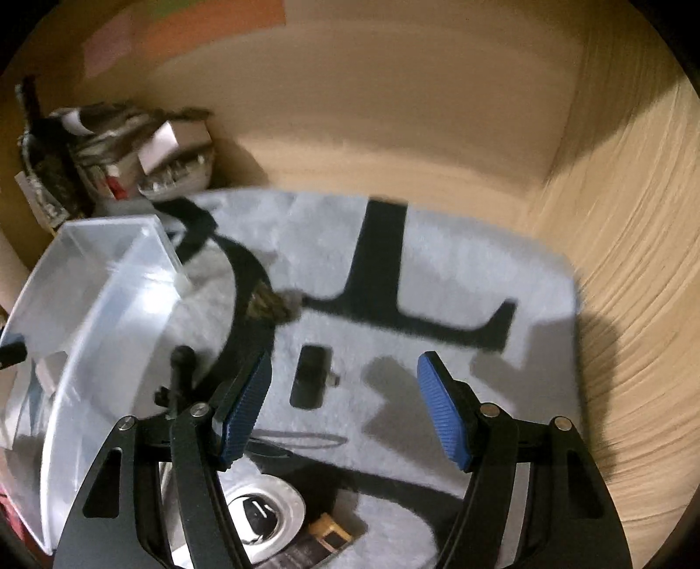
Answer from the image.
Prompt: Could you estimate how far the spot at (400,517) is from the camera, in centimeters? Leave out the unit.
Response: 11.3

Prompt: Tell me if the spot at (190,468) is farther away than the spot at (302,162). Write 1 for yes and 0 for no.
Response: 0

Prompt: Depth check: which is nearer the camera, the spot at (261,185) or the spot at (254,281)?
Response: spot at (254,281)

Prompt: Depth reading at the spot at (506,111), in centimeters? Leave out the unit.
Response: 20.3

Prompt: Depth to the spot at (414,122), please. (in centimeters) Leave out the unit.
Response: 24.8

